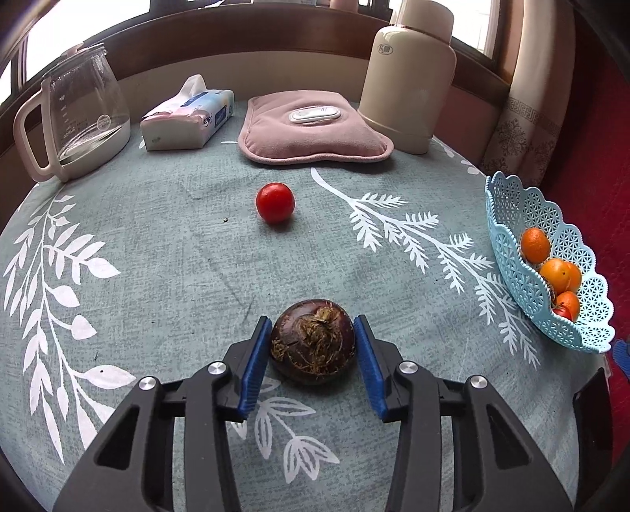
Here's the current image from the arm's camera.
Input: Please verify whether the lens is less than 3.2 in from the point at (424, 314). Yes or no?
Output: No
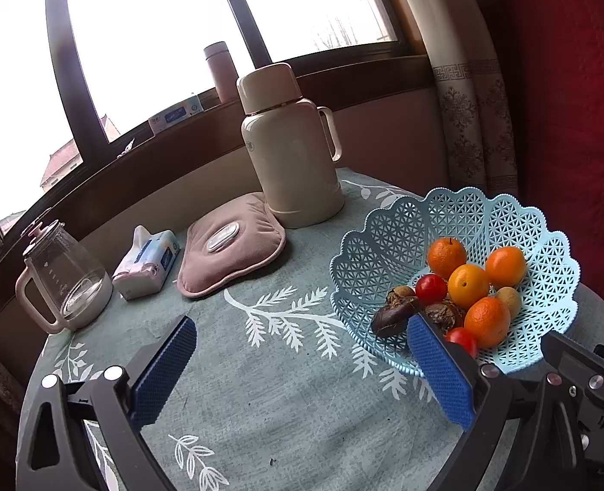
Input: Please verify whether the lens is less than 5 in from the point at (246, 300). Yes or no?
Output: No
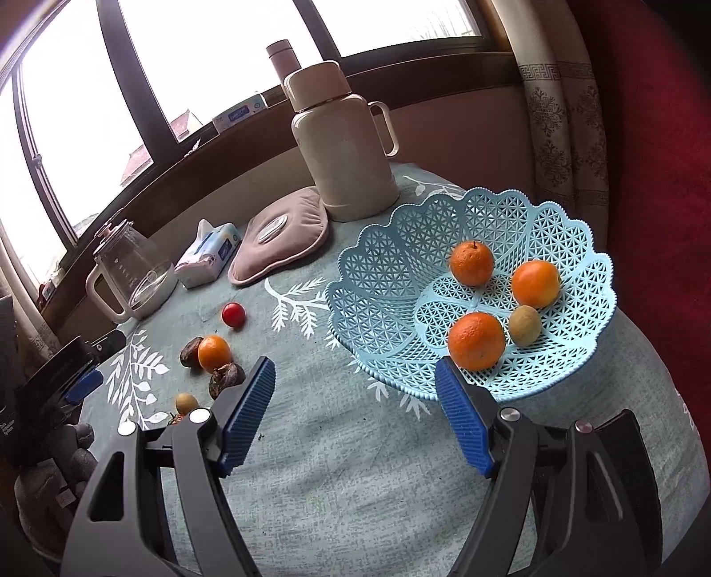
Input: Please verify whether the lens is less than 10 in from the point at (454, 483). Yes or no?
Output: Yes
